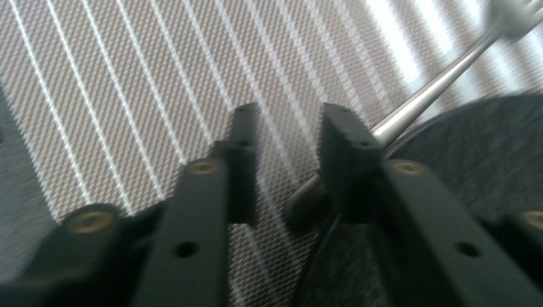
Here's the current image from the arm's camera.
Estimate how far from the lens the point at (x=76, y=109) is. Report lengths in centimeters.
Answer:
Around 10.7 cm.
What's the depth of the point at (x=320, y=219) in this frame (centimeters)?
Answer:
Around 11.1 cm.
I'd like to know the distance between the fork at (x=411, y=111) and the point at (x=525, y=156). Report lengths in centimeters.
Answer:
Around 4.4 cm.
